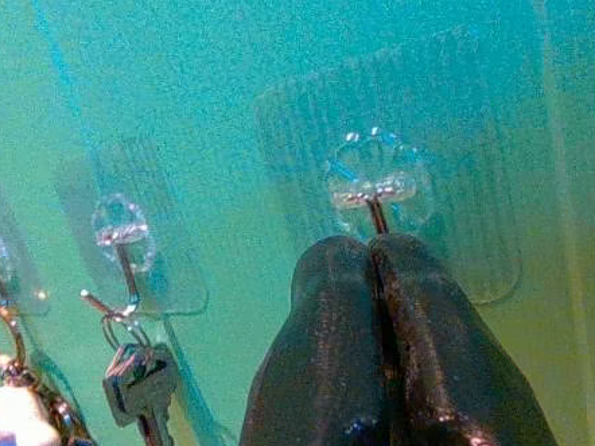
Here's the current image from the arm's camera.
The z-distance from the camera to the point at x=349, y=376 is 63 mm.
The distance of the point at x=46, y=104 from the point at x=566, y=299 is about 156 mm.
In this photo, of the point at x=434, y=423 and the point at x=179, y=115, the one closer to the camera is the point at x=434, y=423.
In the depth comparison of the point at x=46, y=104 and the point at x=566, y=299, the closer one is the point at x=566, y=299.
